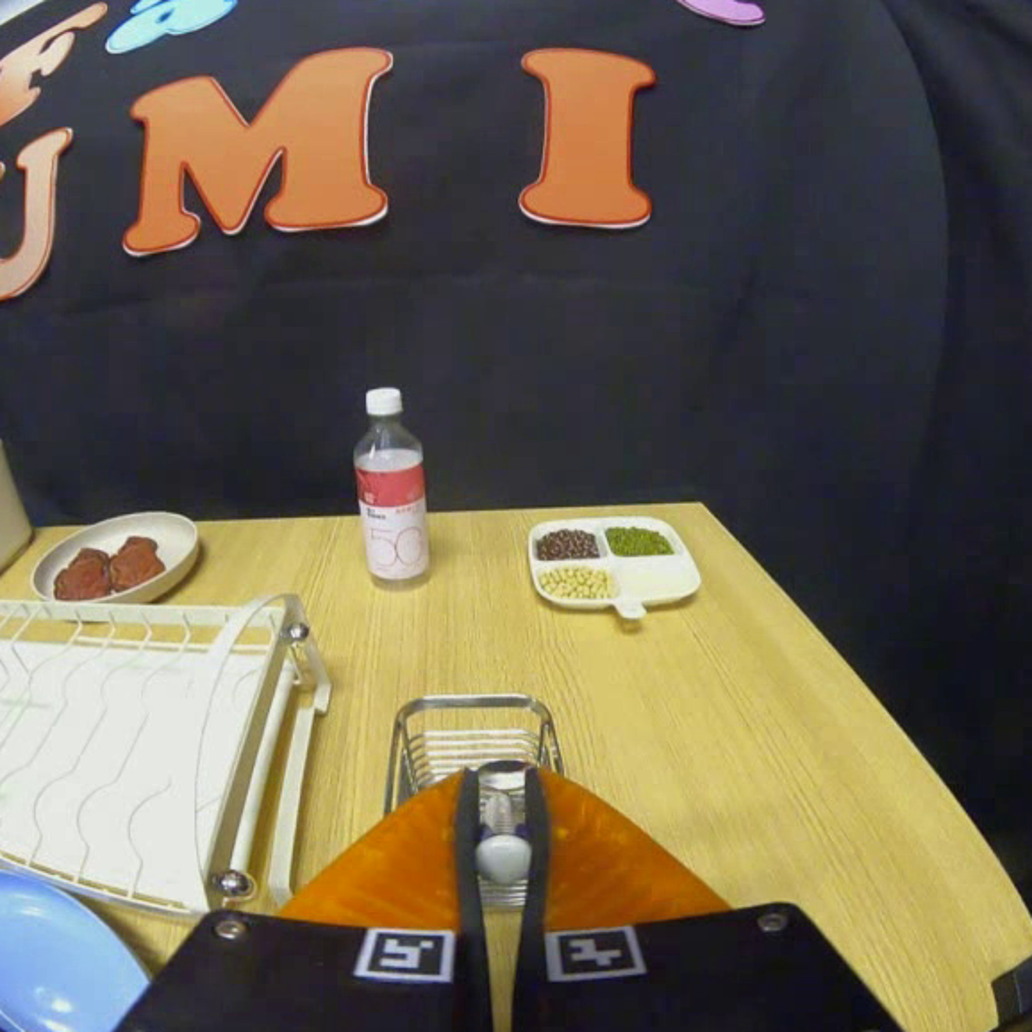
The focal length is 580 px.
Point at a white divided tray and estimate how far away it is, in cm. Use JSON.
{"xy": [616, 563], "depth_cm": 51.7}
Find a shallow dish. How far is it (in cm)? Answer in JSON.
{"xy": [116, 557], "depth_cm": 52.3}
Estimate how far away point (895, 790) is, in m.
0.268
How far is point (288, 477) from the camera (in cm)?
70.7
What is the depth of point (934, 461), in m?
0.662
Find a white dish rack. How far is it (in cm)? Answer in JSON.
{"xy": [70, 745], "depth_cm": 29.3}
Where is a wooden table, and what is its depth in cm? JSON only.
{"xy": [766, 745], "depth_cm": 32.4}
